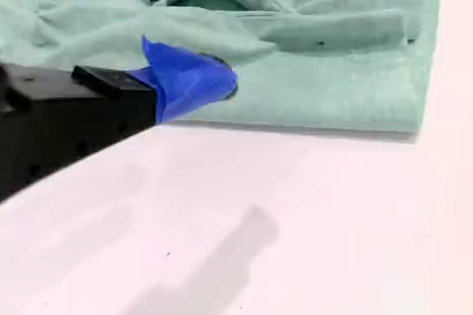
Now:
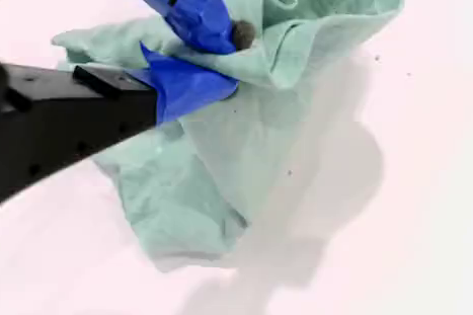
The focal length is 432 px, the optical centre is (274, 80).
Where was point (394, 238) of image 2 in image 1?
[290, 200]
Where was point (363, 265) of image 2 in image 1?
[259, 226]
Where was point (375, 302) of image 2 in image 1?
[267, 258]
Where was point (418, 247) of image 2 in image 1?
[311, 207]
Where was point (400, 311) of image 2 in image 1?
[290, 265]
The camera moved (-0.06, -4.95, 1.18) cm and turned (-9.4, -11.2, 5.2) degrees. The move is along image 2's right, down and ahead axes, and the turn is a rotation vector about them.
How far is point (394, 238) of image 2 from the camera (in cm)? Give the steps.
Match in image 1: (290, 200)
Lens distortion: too large to triangulate
Depth by eye ~ 18.7 cm
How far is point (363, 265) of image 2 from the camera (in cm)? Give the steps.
Match in image 1: (259, 226)
Lens distortion: too large to triangulate
Depth by eye ~ 18.7 cm
